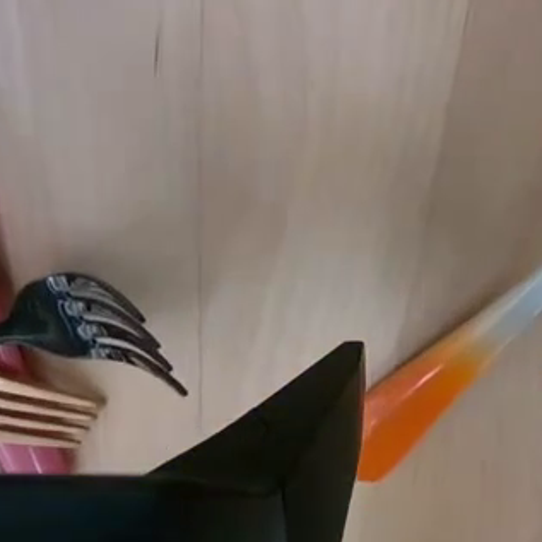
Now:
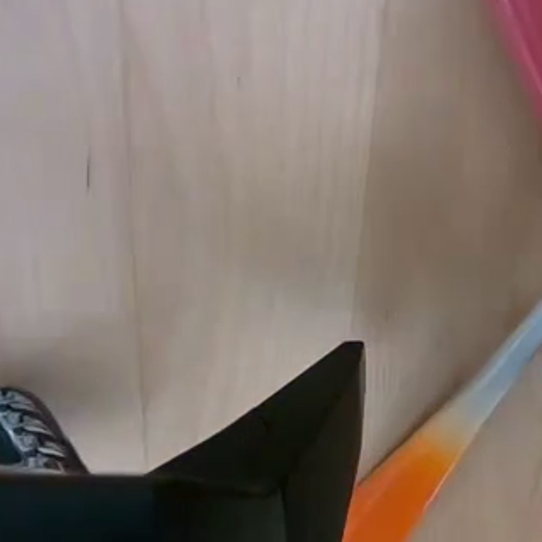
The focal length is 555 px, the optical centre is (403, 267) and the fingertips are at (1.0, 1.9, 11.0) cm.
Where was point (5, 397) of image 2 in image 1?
[72, 284]
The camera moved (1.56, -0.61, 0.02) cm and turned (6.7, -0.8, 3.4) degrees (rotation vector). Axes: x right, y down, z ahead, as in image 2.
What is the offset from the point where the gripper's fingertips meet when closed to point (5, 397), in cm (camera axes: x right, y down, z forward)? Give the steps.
In image 1: (72, 284)
Lens distortion: small
Corrected for the turn = (72, 284) rotated by (-6.7, 0.8, -3.4) degrees = (82, 369)
Shift in x = 82 - 5 = 77 px
Pixels from centre = 82 - 403 = -321 px
Depth = (focal length × move right - pixels from centre × move ahead) / shift = (555 × 1.56 - (-321) × 0.02) / 77 = (865.8 - (-6.42)) / 77 = 872.22 / 77 = 11.3 cm
Right of the camera = (x - centre x) × depth / focal length = (5 - 403) × 11.3 / 555 = -8.1 cm
Down from the camera = (y - centre y) × depth / focal length = (397 - 267) × 11.3 / 555 = 2.6 cm
From the fingertips = (right, down, depth) - fingertips = (-8.1, 2.6, 11.3) - (1.0, 1.9, 11.0) = (-9.1, 0.7, 0.3) cm
If I closed now, would that point be between the fingertips? no
